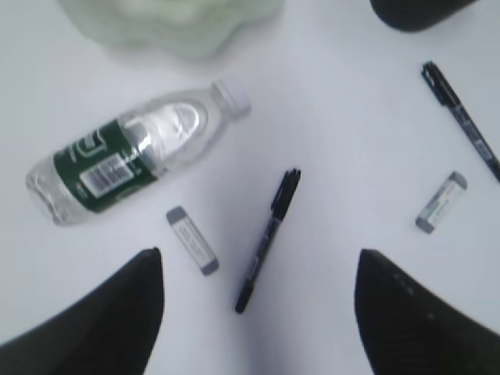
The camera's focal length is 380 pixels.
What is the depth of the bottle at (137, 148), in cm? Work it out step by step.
True span ≈ 17.6 cm
Edges: (37, 204), (244, 91)
Span in pixels = √((244 - 37)² + (204 - 91)²) = 236 px
Depth = focal length × true span / span in pixels = 380 × 17.6 / 236 = 28.3 cm
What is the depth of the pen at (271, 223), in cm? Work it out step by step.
True span ≈ 13.5 cm
Edges: (235, 310), (295, 169)
Span in pixels = √((295 - 235)² + (310 - 169)²) = 153 px
Depth = focal length × true span / span in pixels = 380 × 13.5 / 153 = 33.5 cm
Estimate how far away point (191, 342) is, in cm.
34.2
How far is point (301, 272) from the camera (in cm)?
34.7
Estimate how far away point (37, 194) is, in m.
0.281
